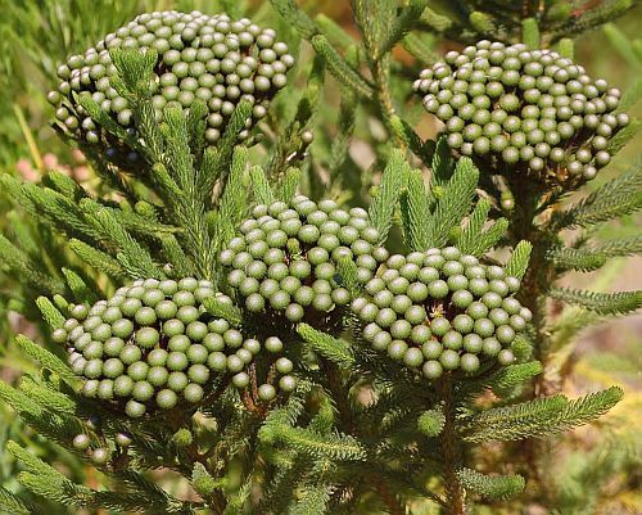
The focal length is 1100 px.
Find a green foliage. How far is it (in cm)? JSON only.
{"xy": [538, 416], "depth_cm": 47.6}
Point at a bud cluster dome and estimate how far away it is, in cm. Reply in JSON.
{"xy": [176, 72], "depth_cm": 54.4}
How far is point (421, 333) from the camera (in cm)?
45.5
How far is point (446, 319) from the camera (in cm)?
46.2
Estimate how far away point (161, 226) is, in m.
0.54
